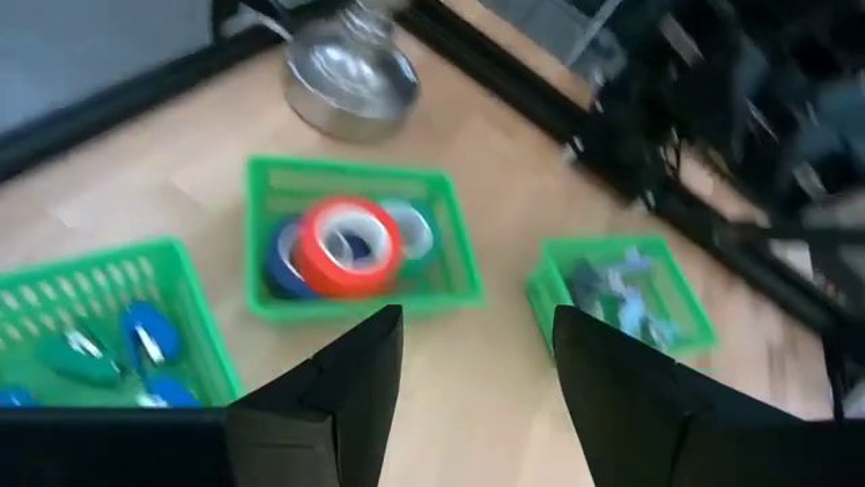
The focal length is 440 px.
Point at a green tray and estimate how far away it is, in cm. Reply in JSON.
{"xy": [289, 181], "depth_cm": 31.3}
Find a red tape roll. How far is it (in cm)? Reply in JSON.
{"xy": [346, 215], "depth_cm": 27.2}
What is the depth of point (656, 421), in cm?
6.4
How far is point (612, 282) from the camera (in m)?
0.398
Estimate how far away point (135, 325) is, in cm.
24.7
